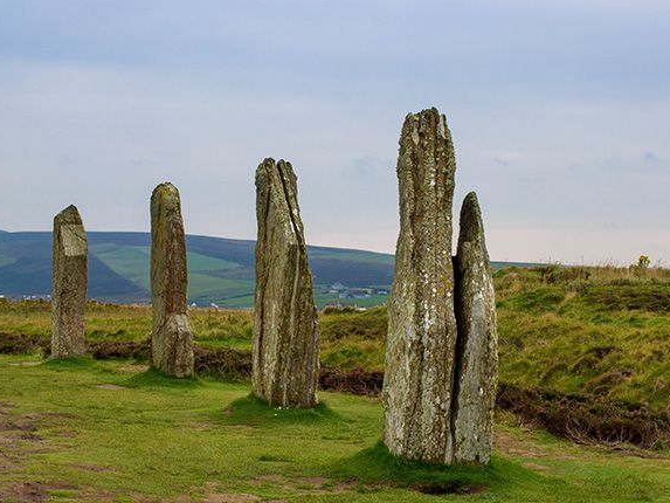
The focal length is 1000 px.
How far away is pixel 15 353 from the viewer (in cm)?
3384

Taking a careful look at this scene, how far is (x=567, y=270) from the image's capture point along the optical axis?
44305 millimetres

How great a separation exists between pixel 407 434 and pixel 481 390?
132 cm

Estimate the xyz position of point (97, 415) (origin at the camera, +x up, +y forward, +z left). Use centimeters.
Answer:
(-348, 2091, 502)

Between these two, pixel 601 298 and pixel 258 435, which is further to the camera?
pixel 601 298

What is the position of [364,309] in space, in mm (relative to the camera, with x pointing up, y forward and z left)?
(-2710, 46902, -1361)

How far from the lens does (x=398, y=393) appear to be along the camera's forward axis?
15584mm

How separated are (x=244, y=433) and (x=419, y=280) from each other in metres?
5.86

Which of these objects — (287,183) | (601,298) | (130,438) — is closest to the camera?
(130,438)

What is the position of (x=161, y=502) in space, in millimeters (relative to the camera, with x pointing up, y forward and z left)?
(-3438, 13551, 2370)

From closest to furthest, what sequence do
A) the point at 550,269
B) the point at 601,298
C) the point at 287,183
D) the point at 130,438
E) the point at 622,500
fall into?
the point at 622,500
the point at 130,438
the point at 287,183
the point at 601,298
the point at 550,269

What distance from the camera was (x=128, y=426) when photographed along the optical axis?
19749 millimetres

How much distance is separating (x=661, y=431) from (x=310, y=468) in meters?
7.79

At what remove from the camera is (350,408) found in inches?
916

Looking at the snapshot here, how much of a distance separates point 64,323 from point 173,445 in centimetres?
1339

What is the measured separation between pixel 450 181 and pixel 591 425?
6961 mm

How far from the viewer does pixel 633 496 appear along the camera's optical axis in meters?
14.9

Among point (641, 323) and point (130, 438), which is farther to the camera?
point (641, 323)

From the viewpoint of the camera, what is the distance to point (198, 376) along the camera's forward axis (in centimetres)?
2796

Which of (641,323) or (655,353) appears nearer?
(655,353)

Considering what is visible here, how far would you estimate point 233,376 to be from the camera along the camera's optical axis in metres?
28.4

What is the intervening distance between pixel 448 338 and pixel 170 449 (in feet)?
18.1

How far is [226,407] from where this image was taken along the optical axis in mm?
22038
